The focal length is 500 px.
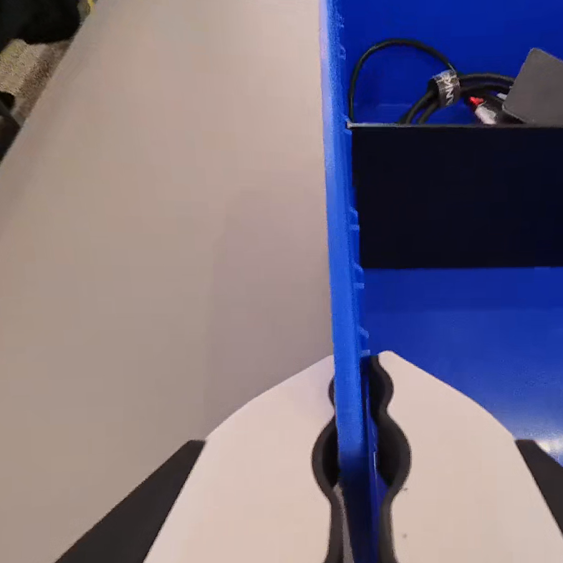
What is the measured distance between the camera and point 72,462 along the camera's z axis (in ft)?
0.731

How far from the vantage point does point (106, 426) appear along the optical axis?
233 millimetres

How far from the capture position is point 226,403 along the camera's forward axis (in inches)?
9.24

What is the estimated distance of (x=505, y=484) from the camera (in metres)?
0.074

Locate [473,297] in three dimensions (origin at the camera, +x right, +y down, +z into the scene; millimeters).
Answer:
(91, 8, 232)

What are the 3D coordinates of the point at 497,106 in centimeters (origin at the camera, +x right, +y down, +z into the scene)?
(11.8, -9.2, 28.3)

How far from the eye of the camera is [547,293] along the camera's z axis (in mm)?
229

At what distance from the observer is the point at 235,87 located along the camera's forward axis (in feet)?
1.346

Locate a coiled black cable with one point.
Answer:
[423, 87]

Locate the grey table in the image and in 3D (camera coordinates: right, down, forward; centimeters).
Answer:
(93, 314), at (-9.3, 2.1, 27.8)

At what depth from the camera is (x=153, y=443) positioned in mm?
225

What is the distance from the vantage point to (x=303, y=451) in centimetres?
8.8
